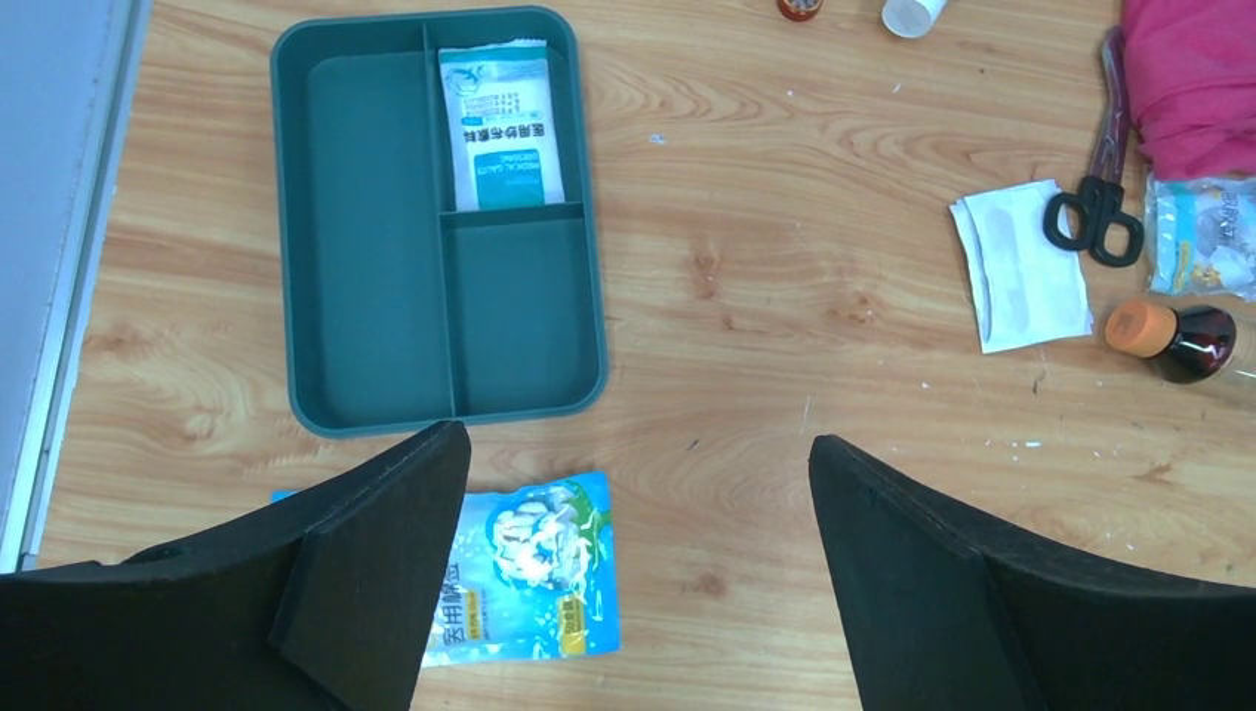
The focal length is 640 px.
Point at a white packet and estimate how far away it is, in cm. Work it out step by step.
Pixel: (495, 74)
Opposite edges: (491, 44), (511, 206)
Span in the image = sqrt((511 - 491)^2 + (206 - 44)^2) = 163 px
Real span: about 9.3 cm
Depth = focal length * real span / span in the image = 640 * 9.3 / 163 = 36.5 cm
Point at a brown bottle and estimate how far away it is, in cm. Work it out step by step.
Pixel: (1193, 341)
Opposite edges: (1175, 383), (1197, 307)
Span in the image = sqrt((1197 - 1175)^2 + (383 - 307)^2) = 79 px
Real span: about 4.1 cm
Depth = focal length * real span / span in the image = 640 * 4.1 / 79 = 33.2 cm
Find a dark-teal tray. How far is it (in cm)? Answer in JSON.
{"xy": [442, 299], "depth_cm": 34.3}
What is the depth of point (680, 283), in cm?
35.4
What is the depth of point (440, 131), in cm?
34.9
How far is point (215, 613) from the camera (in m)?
0.061
